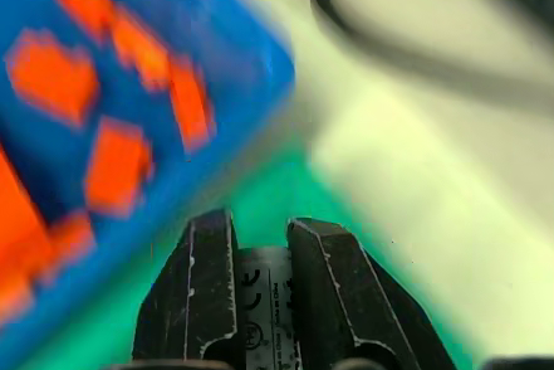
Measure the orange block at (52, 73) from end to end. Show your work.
Physical span ≈ 4.2 cm
Edge pixels: (9, 52), (96, 96)
Span in pixels = √((96 - 9)² + (96 - 52)²) = 97 px
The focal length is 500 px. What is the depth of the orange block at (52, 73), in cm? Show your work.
Distance from the camera = focal length · physical span / span in pixels = 500 · 4.2 / 97 = 21.6 cm
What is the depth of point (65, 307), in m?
0.151
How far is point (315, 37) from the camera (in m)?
0.251
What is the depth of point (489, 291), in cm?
24.3
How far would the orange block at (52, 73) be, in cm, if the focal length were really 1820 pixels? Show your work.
Distance from the camera = focal length · physical span / span in pixels = 1820 · 4.2 / 97 = 78.8 cm
